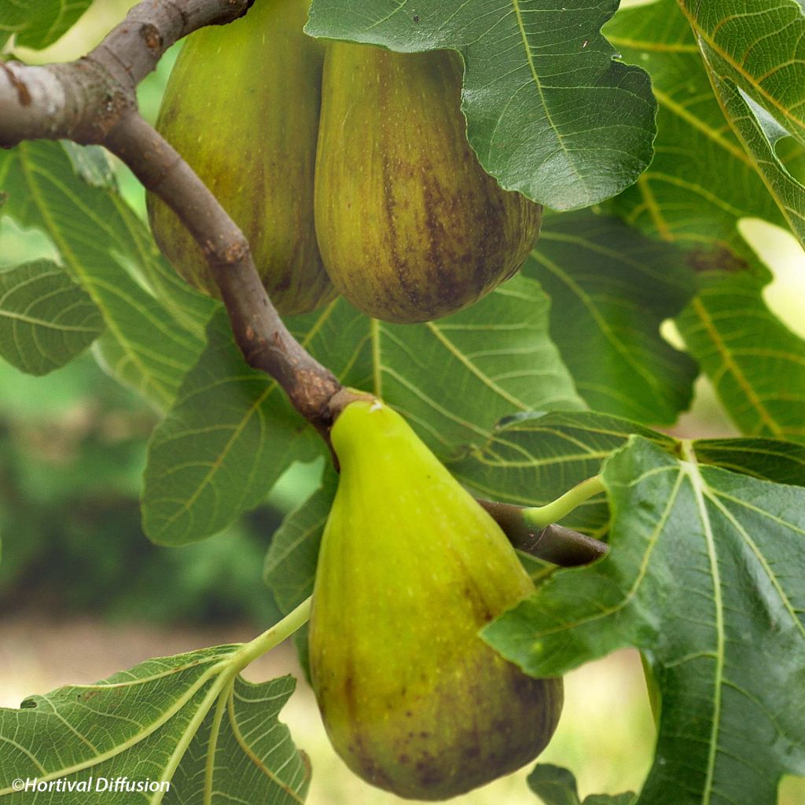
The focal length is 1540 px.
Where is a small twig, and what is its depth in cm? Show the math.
Pixel: (545, 538)
Endpoints: (478, 501), (597, 559)
Apparent size = sqrt((597 - 478)^2 + (559 - 501)^2) = 132 px
True size ≈ 3.0 cm
Distance from the camera = focal length * true size / apparent size = 1540 * 3.0 / 132 = 35.0 cm
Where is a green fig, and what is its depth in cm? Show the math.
Pixel: (409, 189)
Endpoints: (362, 46), (450, 312)
Apparent size = sqrt((450 - 362)^2 + (312 - 46)^2) = 280 px
True size ≈ 6.1 cm
Distance from the camera = focal length * true size / apparent size = 1540 * 6.1 / 280 = 33.5 cm
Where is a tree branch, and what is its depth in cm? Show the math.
Pixel: (227, 269)
Endpoints: (126, 116), (326, 438)
Apparent size = sqrt((326 - 126)^2 + (438 - 116)^2) = 379 px
True size ≈ 8.4 cm
Distance from the camera = focal length * true size / apparent size = 1540 * 8.4 / 379 = 34.1 cm
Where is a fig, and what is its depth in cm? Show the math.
Pixel: (417, 622)
Endpoints: (369, 402), (453, 795)
Apparent size = sqrt((453 - 369)^2 + (795 - 402)^2) = 402 px
True size ≈ 8.3 cm
Distance from the camera = focal length * true size / apparent size = 1540 * 8.3 / 402 = 31.8 cm
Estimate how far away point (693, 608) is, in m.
0.31
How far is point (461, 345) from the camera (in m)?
0.47
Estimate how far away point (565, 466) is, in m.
0.39
